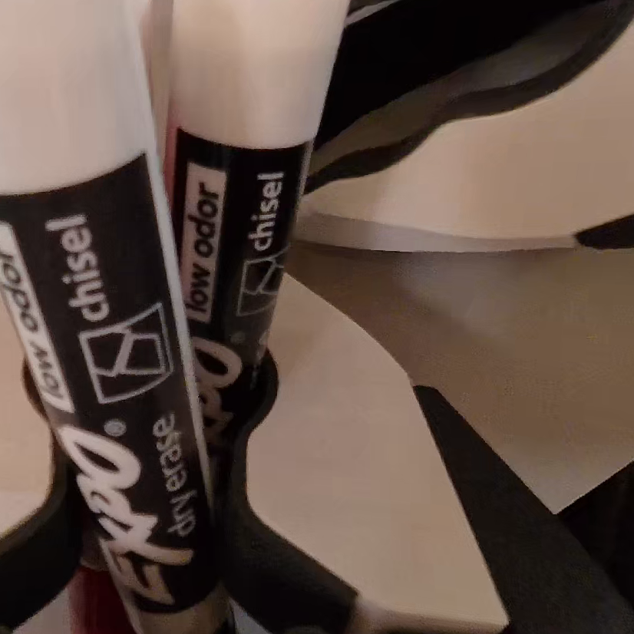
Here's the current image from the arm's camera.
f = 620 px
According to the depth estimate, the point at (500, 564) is 7.6 cm from the camera.
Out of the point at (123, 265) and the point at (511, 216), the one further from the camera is the point at (511, 216).
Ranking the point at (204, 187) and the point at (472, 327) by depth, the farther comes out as the point at (472, 327).
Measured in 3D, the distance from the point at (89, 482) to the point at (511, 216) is 7.5 cm.
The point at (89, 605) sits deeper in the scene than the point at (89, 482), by 3.4 cm.
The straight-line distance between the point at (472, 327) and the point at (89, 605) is 11.0 cm.
